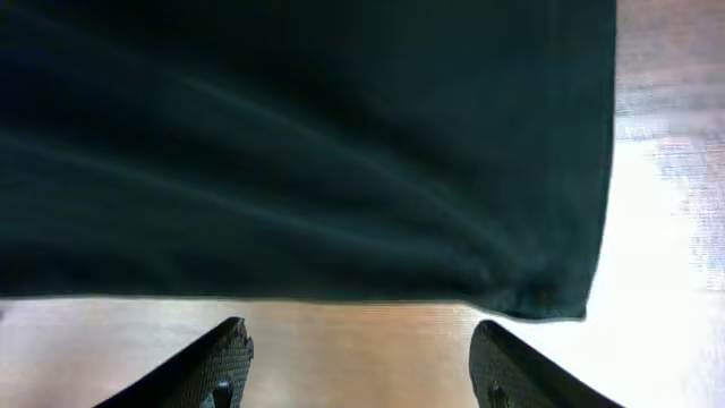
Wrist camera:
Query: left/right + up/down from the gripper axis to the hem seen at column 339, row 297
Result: You'd move 1.1 centimetres to the left and 5.5 centimetres down.
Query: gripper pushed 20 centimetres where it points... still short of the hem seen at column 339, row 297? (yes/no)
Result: no
